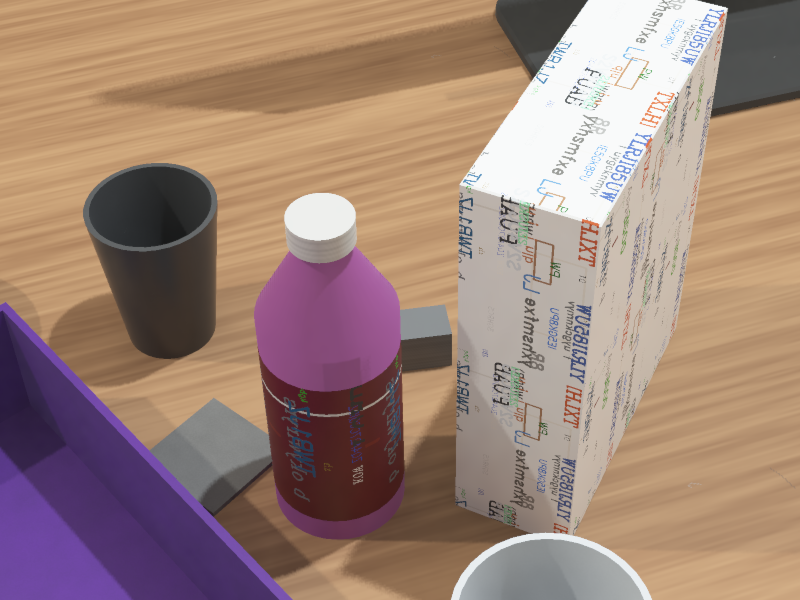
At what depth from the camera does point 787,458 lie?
761 mm

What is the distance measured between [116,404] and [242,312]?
9.2cm

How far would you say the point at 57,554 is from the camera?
72.4 cm

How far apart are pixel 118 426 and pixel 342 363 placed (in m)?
0.12

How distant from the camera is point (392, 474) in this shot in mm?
717

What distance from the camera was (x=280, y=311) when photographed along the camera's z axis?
2.105 ft

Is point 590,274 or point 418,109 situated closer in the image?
point 590,274

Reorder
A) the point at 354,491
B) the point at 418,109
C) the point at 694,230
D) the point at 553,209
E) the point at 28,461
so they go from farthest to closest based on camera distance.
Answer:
the point at 418,109 > the point at 694,230 > the point at 28,461 > the point at 354,491 > the point at 553,209

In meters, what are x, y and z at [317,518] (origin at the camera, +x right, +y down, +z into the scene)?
(-0.040, 0.106, 0.720)

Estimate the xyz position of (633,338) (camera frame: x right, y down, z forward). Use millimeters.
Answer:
(112, 19, 714)

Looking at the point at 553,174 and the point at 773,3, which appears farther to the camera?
the point at 773,3

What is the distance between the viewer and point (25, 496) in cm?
74.9

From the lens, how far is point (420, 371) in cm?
80.8

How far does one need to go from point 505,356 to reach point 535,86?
11.8cm

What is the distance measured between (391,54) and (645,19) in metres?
0.36

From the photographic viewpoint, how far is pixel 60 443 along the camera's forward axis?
77.3 cm

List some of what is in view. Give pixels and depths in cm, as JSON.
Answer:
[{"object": "tile", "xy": [215, 455], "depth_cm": 76.5}, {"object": "bottle", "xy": [331, 376], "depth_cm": 64.6}]

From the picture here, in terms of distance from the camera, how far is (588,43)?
660mm
